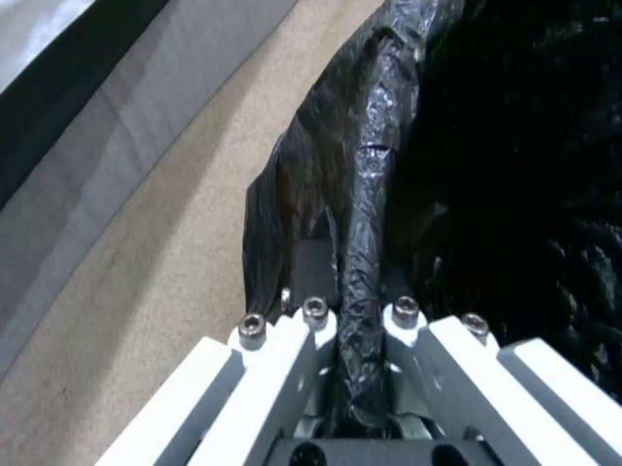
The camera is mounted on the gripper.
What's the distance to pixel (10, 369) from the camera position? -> 430 mm
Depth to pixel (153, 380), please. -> 425 mm
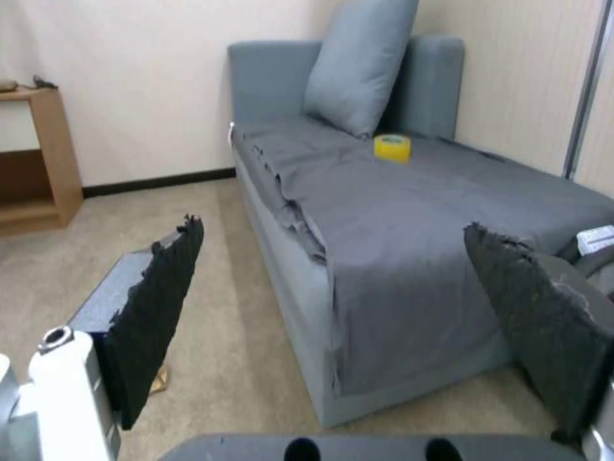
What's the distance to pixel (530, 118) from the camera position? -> 941 mm
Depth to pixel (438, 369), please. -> 687 mm
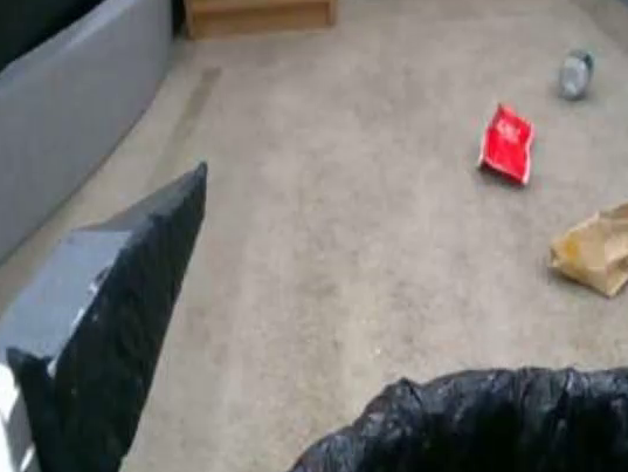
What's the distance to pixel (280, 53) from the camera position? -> 1430 mm
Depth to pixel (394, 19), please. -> 1549 mm
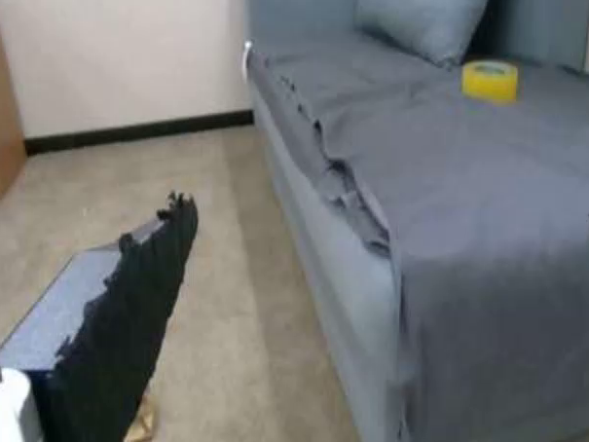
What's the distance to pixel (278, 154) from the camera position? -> 1092 mm
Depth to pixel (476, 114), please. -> 880 mm
